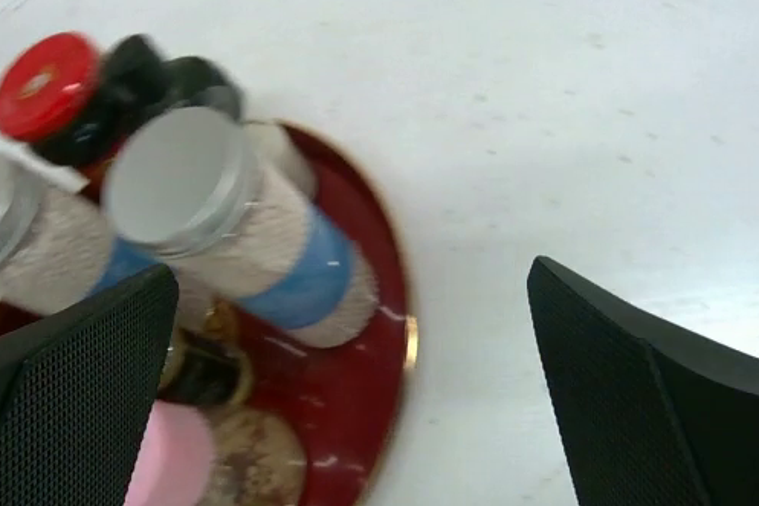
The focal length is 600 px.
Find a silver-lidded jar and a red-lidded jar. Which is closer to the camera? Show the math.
Silver-lidded jar: at (190, 191), depth ≈ 21.1 cm
Red-lidded jar: at (54, 103), depth ≈ 29.3 cm
Comparison: 21.1 < 29.3
Closer to the camera: silver-lidded jar
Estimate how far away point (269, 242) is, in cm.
23.6
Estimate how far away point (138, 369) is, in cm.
12.5
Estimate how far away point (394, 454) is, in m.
0.296
